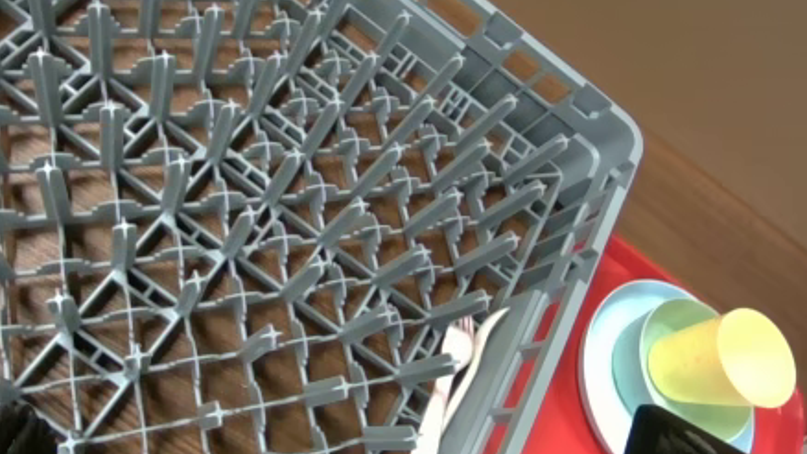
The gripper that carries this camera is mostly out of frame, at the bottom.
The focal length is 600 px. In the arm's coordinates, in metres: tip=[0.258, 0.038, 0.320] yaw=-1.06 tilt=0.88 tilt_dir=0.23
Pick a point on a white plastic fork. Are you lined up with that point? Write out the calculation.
White plastic fork: at (459, 333)
Spot straight below the gripper: (175, 451)
Error right in the image ≈ 0.197 m
Error up in the image ≈ 0.086 m
Image right, in the arm's axes = (cos(yaw), sin(yaw)) = (cos(-1.06), sin(-1.06)) = (0.489, -0.872)
Image up, in the arm's axes = (-sin(yaw), cos(yaw)) = (0.872, 0.489)
Move = error right × image right + error up × image up = 0.197 × (0.489, -0.872) + 0.086 × (0.872, 0.489) = (0.171, -0.130) m
Goal = tip + move = (0.258, 0.038) + (0.171, -0.130) = (0.429, -0.092) m
Distance to move = √(0.171² + (-0.130)²) = 0.215 m
Lined up (within 0.02 m)? 0.215 ≥ 0.02, so no
